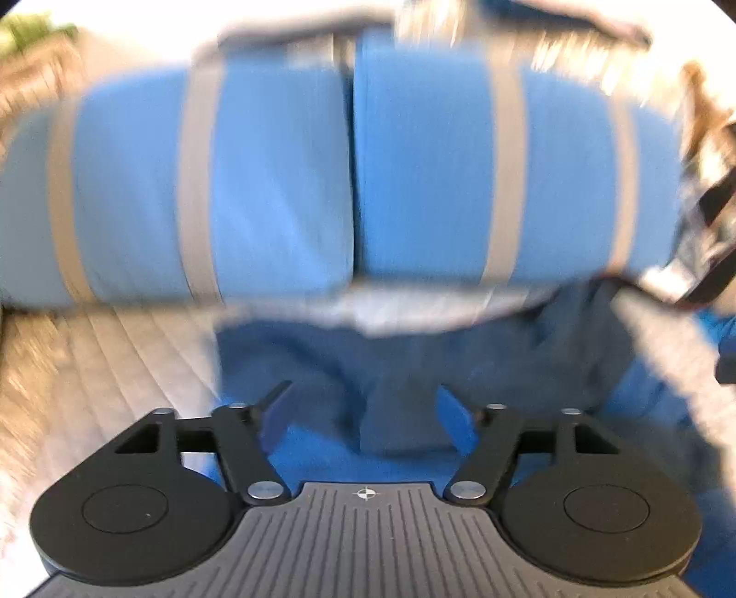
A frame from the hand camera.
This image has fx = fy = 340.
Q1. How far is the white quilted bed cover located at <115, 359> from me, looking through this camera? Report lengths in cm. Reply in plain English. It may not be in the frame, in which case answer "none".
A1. In this image, the depth of the white quilted bed cover located at <115, 359> is roughly 33.8 cm.

